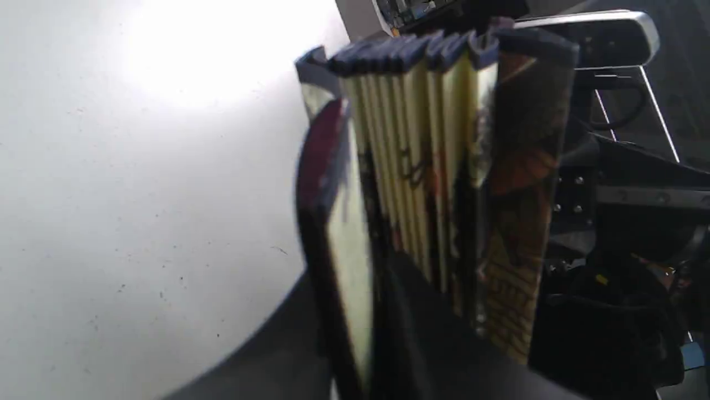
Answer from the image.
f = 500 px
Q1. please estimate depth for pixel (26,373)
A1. 6.0 inches

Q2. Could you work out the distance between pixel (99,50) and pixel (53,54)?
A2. 1.1 inches

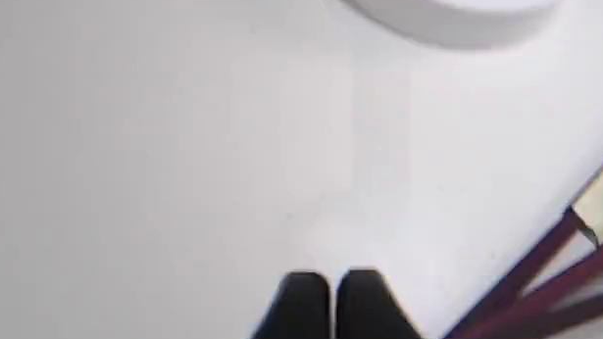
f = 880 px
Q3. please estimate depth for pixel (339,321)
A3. 4.0 inches

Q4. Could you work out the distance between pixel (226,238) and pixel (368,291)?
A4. 10.8 inches

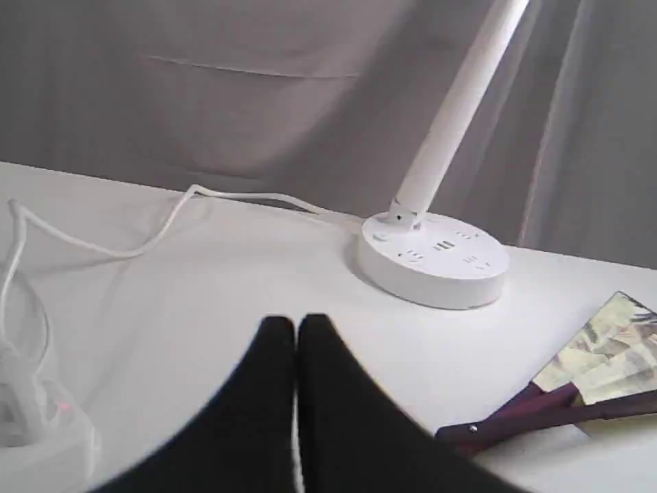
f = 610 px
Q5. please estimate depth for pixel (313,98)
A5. 57.4 inches

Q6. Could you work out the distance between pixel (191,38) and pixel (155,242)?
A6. 37.9 inches

